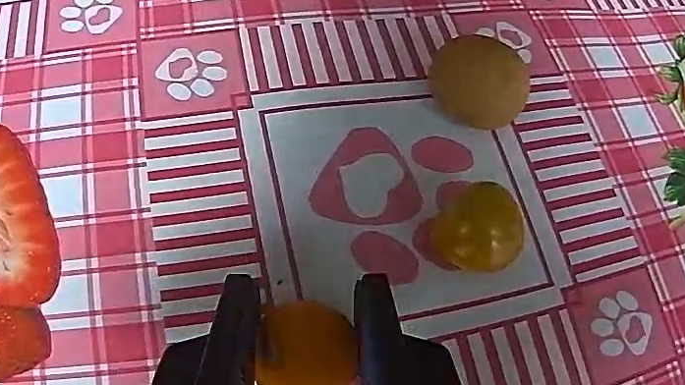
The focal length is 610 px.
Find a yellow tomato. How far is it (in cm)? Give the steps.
Pixel: (480, 227)
Endpoints: (428, 226), (524, 226)
Span in the image = 524 − 428 = 96 px
Real span ≈ 2.3 cm
Depth = focal length × real span / span in the image = 610 × 2.3 / 96 = 14.6 cm
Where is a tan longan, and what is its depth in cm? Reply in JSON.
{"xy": [480, 81], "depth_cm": 15.3}
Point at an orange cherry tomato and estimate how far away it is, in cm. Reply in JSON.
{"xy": [307, 355], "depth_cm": 11.7}
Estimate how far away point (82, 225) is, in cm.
14.1
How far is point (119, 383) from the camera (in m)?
0.121
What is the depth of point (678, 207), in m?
0.160
